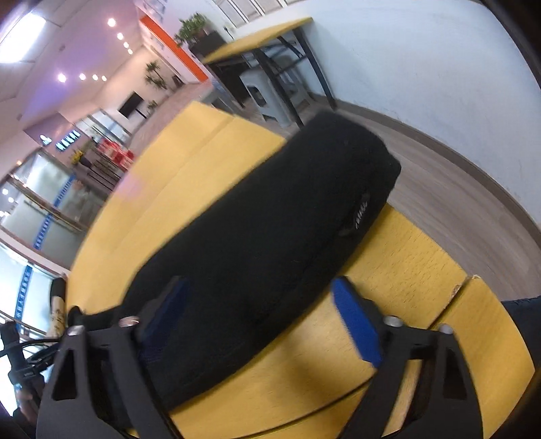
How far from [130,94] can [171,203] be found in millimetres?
7130

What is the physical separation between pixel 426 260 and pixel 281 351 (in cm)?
14.7

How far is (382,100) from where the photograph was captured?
96.4 centimetres

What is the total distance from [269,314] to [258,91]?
179.7 cm

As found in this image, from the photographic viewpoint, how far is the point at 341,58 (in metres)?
0.919

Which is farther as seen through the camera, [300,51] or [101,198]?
[101,198]

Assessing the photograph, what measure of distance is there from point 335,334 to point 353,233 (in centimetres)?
8.6

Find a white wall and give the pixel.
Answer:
(440, 84)

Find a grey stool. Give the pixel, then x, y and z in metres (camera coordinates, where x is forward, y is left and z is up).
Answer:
[271,101], at (1.432, -0.092, 0.943)

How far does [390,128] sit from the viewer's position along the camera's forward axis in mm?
1085

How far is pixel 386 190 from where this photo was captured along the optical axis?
0.162 metres

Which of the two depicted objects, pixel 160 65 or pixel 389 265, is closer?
pixel 389 265

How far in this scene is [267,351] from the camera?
16.2 centimetres

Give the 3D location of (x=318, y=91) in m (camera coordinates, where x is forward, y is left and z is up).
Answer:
(1.442, -0.494, 1.094)

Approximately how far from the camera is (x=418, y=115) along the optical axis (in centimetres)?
79.6

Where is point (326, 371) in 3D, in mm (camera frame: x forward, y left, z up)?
(128, -54, -121)

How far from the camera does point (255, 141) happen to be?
325mm

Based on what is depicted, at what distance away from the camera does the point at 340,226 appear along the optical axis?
0.163 m

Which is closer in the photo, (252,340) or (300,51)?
(252,340)
